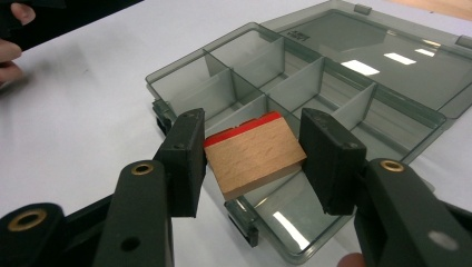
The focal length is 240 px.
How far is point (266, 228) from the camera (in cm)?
12.2
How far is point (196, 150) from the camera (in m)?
0.083
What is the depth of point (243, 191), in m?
0.091
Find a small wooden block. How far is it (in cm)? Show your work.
Pixel: (254, 151)
Edge pixels: (213, 171), (293, 136)
Apparent size = √((293 − 213)² + (171 − 136)²) = 87 px
Physical size ≈ 3.3 cm
Distance from the camera = focal length × physical size / apparent size = 240 × 3.3 / 87 = 9.1 cm
